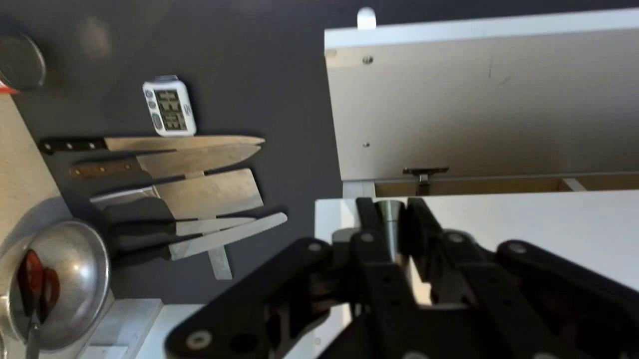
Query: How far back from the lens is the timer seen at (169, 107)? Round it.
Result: 53 cm.
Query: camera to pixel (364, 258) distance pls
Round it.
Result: That's 11 cm.
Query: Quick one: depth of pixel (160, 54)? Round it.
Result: Around 51 cm.
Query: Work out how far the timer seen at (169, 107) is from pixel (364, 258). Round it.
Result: Just about 50 cm.
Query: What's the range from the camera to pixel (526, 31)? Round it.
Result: Estimated at 30 cm.
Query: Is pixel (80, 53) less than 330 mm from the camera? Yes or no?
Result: no
